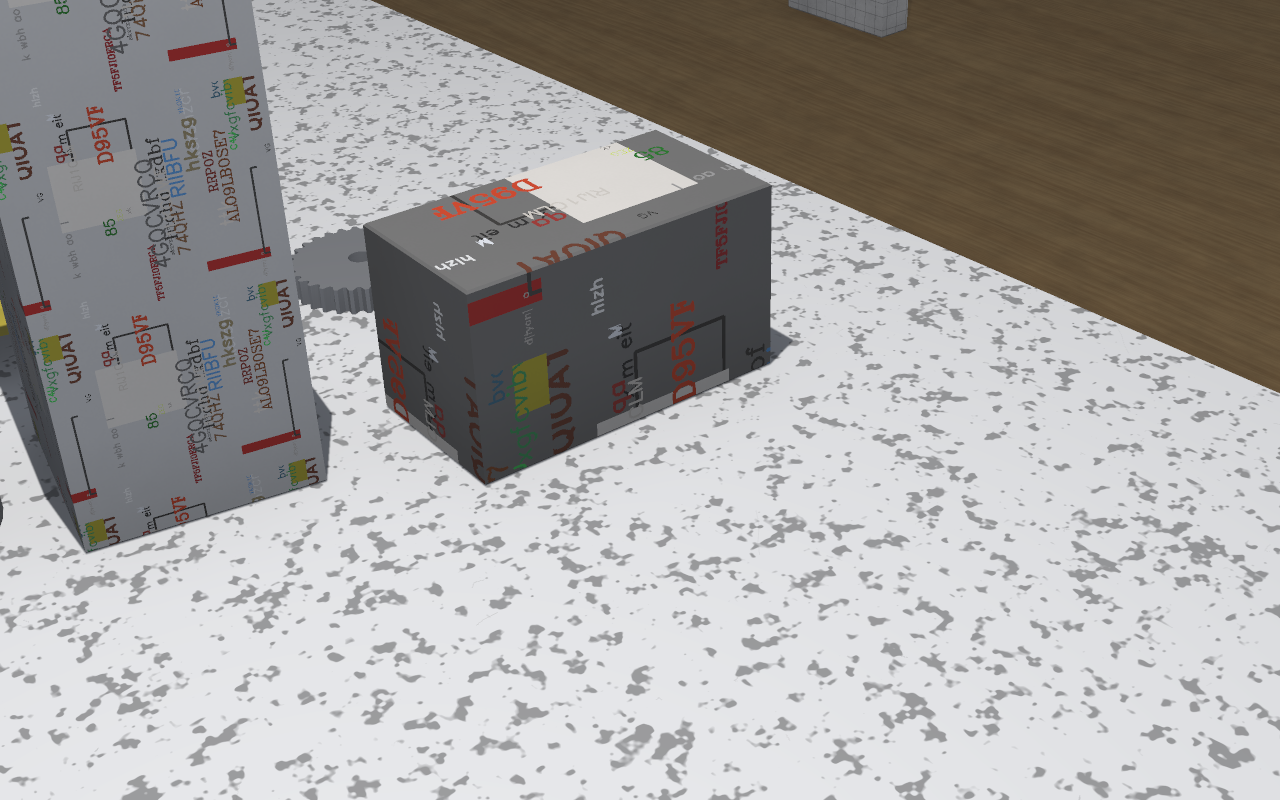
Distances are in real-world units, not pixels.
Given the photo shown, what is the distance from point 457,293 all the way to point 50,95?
0.405 ft

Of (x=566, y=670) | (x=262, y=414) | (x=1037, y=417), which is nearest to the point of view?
(x=566, y=670)

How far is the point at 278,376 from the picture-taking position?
500 mm

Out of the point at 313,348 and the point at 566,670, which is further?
the point at 313,348

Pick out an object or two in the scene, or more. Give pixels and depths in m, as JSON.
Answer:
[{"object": "box", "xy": [570, 299], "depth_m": 0.509}]

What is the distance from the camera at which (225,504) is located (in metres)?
0.51

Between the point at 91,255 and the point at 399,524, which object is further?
the point at 399,524

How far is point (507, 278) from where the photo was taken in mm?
492

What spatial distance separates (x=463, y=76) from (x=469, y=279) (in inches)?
14.20

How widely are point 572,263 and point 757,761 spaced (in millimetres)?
166

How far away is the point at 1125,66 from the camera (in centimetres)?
294.2

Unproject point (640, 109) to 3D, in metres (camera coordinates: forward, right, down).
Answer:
(2.844, 0.001, -0.493)

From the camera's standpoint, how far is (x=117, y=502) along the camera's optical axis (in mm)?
493

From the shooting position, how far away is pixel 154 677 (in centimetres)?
44.7

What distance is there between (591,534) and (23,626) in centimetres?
16.2

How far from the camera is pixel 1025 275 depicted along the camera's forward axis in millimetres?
2282

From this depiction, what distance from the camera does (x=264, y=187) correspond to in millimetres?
470

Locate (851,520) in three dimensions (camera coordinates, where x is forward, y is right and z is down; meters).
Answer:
(0.498, 0.063, 0.036)
